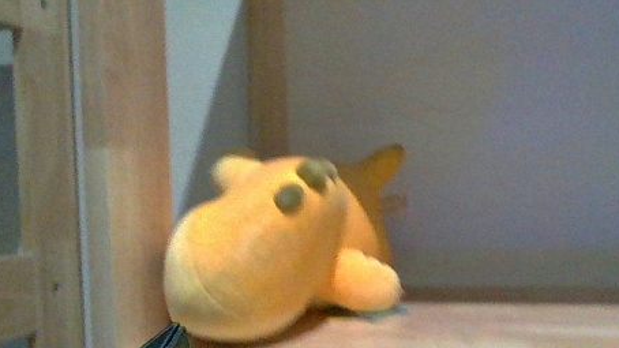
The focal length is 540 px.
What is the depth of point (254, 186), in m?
0.323
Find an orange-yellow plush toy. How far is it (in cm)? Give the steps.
Position in the image: (291, 238)
Endpoints: (279, 159), (290, 323)
Apparent span = √((290 − 279)² + (323 − 159)²) = 164 px
Physical span ≈ 10.0 cm
Depth = focal length × physical span / apparent span = 540 × 10.0 / 164 = 32.9 cm
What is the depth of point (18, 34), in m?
0.499
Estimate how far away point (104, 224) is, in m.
0.303
